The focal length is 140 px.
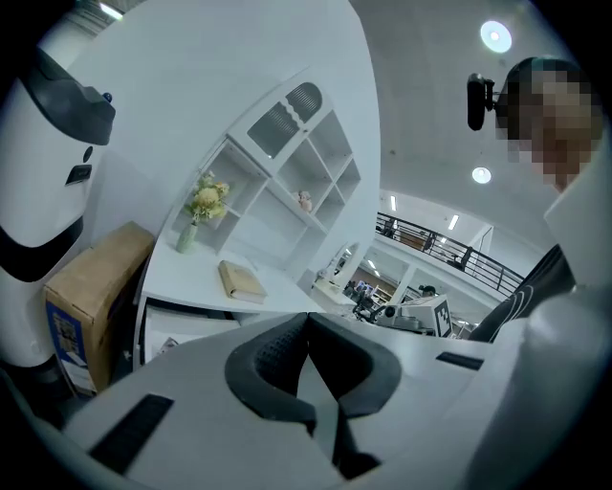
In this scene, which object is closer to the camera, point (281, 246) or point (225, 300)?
point (225, 300)

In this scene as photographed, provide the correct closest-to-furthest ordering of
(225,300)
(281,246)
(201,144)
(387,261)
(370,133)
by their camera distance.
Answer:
(225,300) < (201,144) < (281,246) < (370,133) < (387,261)

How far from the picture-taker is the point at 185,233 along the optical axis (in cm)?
48.6

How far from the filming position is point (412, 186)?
4830mm

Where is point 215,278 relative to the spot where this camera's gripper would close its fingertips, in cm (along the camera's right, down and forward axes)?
(-37.9, 8.7, 41.2)

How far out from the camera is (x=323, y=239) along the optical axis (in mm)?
1306

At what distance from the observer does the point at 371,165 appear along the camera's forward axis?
181.6 cm

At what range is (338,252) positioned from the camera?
6.847ft

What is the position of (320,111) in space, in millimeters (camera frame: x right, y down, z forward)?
(87, -836, 714)

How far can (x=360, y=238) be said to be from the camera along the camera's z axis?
7.986 ft

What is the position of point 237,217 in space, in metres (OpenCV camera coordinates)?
(-0.373, -0.145, 0.728)

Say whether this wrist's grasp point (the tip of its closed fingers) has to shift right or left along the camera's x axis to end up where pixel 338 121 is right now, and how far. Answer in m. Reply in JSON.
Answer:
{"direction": "right", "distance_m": 0.225}

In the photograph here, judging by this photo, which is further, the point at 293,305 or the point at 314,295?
the point at 314,295

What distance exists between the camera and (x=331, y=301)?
5.588 ft

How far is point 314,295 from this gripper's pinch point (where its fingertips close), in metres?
1.839

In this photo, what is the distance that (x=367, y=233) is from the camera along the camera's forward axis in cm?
257.8

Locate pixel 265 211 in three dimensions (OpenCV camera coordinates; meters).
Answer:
(-0.321, -0.251, 1.075)

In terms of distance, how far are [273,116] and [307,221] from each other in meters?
0.859

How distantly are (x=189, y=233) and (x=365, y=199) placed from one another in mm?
2185

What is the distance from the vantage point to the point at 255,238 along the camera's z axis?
1.105m

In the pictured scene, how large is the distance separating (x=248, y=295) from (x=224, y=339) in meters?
0.521

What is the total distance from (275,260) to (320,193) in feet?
2.386

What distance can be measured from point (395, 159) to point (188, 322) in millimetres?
6589

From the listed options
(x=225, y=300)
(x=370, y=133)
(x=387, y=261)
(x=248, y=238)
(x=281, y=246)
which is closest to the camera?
(x=225, y=300)

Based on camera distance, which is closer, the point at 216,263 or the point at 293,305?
the point at 216,263

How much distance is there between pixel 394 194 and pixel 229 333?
6.746 m

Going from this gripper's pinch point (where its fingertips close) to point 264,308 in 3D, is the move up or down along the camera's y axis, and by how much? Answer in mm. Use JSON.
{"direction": "down", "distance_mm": 219}
